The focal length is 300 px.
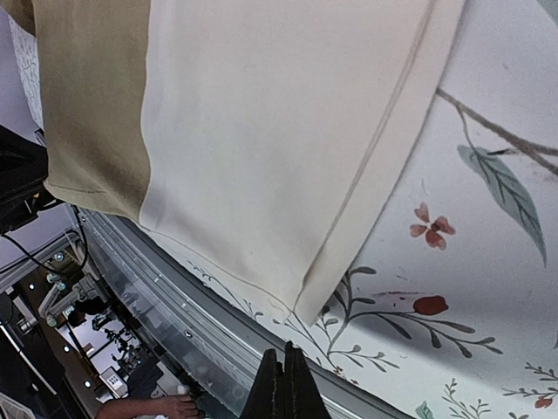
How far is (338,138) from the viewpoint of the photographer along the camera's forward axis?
2.54 inches

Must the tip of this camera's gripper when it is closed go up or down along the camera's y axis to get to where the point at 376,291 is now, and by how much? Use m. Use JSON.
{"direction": "up", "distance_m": 0.028}

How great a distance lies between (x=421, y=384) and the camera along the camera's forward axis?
0.300 feet

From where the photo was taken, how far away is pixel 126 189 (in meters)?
0.13

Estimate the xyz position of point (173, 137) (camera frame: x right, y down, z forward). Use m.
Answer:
(-0.036, -0.024, 0.094)

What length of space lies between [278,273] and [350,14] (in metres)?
0.08

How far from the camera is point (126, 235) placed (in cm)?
26.3

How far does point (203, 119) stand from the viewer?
0.271 ft

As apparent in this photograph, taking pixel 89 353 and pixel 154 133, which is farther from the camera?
pixel 89 353

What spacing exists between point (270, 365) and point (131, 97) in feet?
0.34

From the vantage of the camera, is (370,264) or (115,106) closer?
(370,264)

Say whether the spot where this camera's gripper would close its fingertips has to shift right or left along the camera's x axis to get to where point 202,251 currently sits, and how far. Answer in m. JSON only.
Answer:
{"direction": "left", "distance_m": 0.034}

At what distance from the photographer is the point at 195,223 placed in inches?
4.46

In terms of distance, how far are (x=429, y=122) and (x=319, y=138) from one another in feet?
0.08

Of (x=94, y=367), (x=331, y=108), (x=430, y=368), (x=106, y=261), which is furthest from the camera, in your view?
(x=94, y=367)

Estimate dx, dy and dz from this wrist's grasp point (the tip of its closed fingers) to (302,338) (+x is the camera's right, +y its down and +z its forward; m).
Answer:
(0.009, 0.008, 0.035)

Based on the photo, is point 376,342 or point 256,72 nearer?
point 256,72

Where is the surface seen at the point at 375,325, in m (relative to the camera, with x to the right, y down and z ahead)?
(0.032, 0.039, 0.091)

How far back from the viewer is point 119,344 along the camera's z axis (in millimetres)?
3196

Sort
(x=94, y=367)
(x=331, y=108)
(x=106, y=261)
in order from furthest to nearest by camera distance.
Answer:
(x=94, y=367)
(x=106, y=261)
(x=331, y=108)

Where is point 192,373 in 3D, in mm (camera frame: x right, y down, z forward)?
(-197, 368, 574)

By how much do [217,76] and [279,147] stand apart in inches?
0.98

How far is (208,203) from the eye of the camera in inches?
4.07

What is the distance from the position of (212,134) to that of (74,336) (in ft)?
15.08

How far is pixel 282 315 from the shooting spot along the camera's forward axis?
0.12m

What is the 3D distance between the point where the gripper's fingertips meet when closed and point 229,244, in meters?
0.05

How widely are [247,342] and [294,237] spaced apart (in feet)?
0.43
